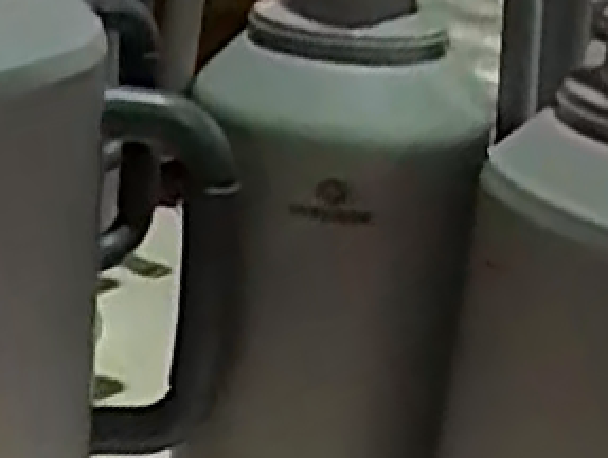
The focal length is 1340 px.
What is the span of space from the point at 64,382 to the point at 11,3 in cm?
19.2

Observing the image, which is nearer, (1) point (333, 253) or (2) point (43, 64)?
(2) point (43, 64)

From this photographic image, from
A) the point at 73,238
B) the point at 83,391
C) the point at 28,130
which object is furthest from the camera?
the point at 83,391

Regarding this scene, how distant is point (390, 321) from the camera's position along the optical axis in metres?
0.68

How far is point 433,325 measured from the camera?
68.0 centimetres

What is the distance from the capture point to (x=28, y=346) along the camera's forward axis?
0.62m

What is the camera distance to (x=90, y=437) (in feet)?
2.18

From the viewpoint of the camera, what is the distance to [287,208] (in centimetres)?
61.8

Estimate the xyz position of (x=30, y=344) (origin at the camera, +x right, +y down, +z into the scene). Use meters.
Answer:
(-0.127, 0.054, 0.620)

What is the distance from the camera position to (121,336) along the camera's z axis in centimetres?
107.2

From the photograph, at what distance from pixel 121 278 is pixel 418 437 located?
0.42 m

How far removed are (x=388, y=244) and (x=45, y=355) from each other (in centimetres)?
17.2

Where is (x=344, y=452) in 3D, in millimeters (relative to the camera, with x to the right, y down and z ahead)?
(21, 119, 719)

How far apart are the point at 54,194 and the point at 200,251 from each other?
3.86 inches

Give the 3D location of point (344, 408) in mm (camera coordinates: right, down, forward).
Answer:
(21, 93, 706)

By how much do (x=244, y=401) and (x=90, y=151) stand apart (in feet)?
0.60

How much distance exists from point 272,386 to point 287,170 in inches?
5.29

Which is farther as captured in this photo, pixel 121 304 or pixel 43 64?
pixel 121 304

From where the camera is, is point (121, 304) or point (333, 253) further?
point (121, 304)

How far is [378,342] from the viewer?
2.244 ft

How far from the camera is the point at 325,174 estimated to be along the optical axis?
611 millimetres

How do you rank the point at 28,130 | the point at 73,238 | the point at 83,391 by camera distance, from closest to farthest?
the point at 28,130 → the point at 73,238 → the point at 83,391

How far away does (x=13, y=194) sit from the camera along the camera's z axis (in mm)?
553
